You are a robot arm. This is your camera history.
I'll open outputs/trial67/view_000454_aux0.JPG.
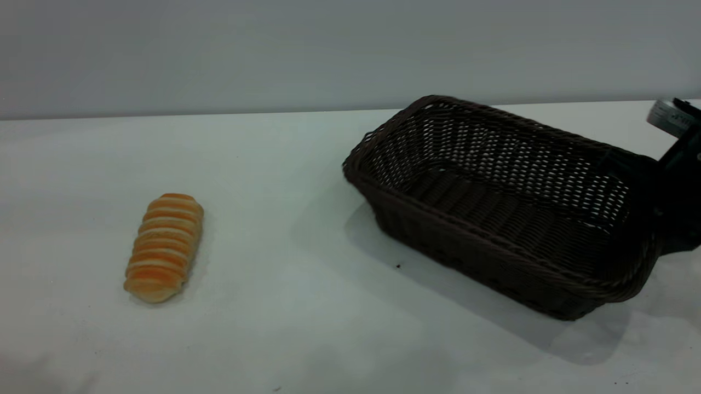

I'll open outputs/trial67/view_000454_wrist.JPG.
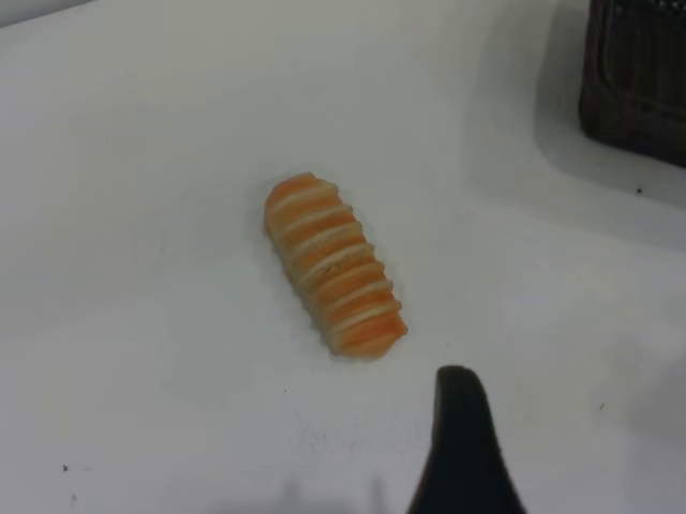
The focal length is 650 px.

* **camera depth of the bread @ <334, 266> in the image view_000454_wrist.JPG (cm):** 45.9
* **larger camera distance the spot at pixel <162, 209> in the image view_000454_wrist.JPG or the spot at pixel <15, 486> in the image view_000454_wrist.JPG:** spot at pixel <162, 209> in the image view_000454_wrist.JPG
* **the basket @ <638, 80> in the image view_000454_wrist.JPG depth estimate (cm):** 55.2
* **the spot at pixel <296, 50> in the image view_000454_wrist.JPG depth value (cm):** 56.5
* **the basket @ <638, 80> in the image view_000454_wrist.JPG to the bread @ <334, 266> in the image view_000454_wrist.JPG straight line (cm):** 30.9
